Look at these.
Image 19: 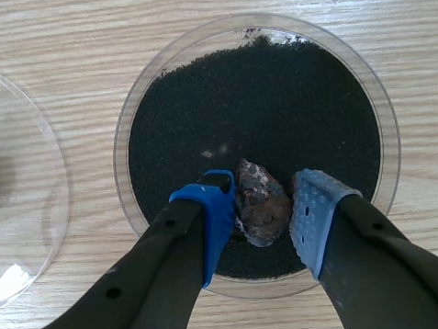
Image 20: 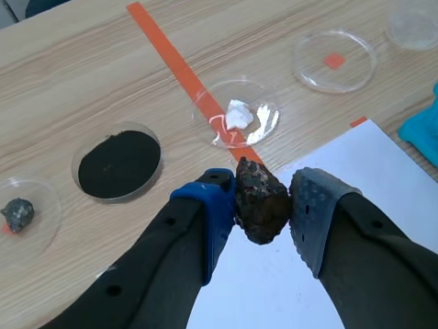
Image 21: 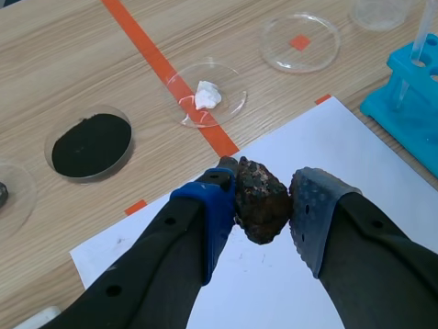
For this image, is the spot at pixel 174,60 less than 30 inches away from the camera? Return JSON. {"answer": true}
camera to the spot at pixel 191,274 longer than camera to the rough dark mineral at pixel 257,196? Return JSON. {"answer": false}
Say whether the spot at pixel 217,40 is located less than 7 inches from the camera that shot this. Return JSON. {"answer": false}
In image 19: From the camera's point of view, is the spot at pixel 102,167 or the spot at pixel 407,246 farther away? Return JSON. {"answer": "spot at pixel 102,167"}
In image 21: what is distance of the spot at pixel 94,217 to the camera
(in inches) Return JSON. {"answer_in": 13.0}
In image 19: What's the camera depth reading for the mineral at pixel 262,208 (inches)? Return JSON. {"answer_in": 5.8}
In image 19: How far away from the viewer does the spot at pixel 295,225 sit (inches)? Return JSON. {"answer_in": 5.9}
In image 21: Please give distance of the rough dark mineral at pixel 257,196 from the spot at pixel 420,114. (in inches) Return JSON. {"answer_in": 10.4}
